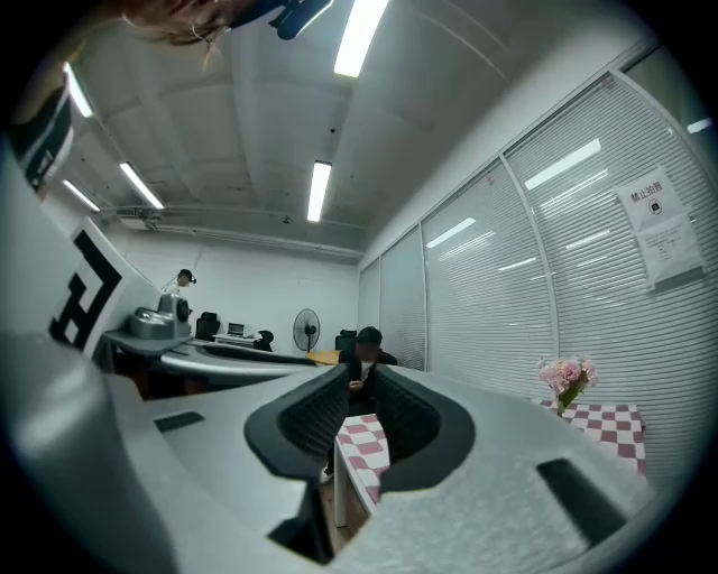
the seated person at pixel 362,343 further from lens than the point at 440,297
Answer yes or no.
No
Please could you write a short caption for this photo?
Fisheye view of a bright office from a gripper
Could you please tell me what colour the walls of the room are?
White
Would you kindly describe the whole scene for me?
This is a wide fisheye view of a bright indoor room with long ceiling lights, with grey and black gripper parts filling the foreground. A person in dark clothing sits beyond the gripper, near a fan, and another person is further back on the left. On the right, a bunch of flowers and a checked covering sit in front of glass panels with blinds and a posted notice.
